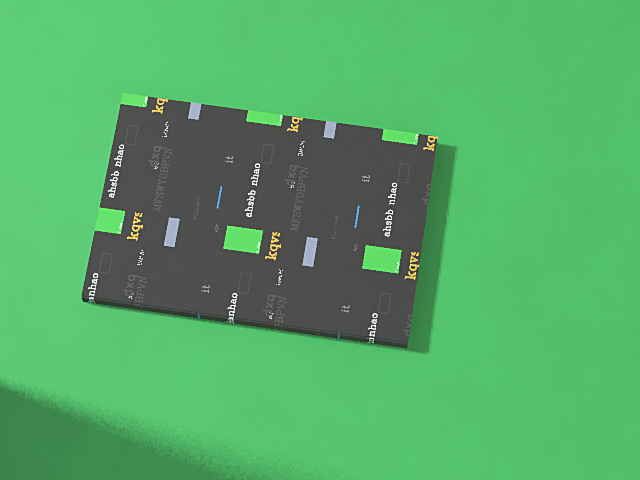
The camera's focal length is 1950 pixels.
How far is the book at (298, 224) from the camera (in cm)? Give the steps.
True size: about 19.6 cm
Opposite edges: (102, 196), (422, 242)
Size in the image = sqrt((422 - 102)^2 + (242 - 196)^2) = 323 px
Distance = focal length * true size / size in the image = 1950 * 19.6 / 323 = 118.3 cm
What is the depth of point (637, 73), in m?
1.23
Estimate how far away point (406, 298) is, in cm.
116.4
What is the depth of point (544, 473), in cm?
113.7
